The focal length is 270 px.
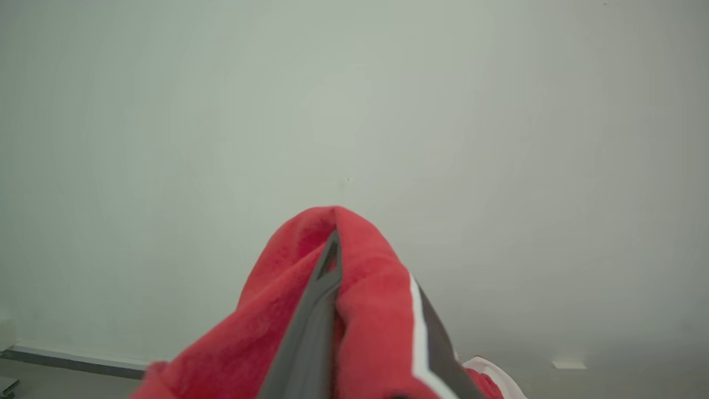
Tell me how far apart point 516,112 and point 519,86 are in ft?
0.15

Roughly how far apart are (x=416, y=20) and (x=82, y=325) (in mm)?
1174

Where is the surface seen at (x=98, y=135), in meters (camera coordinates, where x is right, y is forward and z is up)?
(-0.598, 0.607, 0.202)

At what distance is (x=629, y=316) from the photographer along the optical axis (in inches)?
22.36

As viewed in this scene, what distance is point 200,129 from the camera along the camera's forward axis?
1.893ft

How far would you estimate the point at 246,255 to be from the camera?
639 millimetres

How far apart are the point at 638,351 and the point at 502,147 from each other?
597 mm

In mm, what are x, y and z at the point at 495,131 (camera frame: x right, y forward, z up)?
(275, 511, 173)

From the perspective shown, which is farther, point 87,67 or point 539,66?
point 87,67

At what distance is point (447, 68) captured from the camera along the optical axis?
0.49 metres

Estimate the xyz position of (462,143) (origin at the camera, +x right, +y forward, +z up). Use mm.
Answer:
(214, 523, 153)

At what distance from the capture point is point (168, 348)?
735 millimetres

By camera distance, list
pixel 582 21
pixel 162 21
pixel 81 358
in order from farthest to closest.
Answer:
pixel 81 358, pixel 162 21, pixel 582 21

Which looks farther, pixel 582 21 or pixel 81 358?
pixel 81 358

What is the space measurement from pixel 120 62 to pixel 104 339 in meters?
0.76

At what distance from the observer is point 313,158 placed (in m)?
0.56

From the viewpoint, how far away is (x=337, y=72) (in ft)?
1.70

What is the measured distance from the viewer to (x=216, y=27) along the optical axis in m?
0.52

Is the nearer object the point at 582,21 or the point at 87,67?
the point at 582,21

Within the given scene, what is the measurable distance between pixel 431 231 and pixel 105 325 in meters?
0.94

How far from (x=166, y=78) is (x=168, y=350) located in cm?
69.8

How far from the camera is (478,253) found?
1.879 feet

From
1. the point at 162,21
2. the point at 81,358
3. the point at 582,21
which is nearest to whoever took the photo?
the point at 582,21
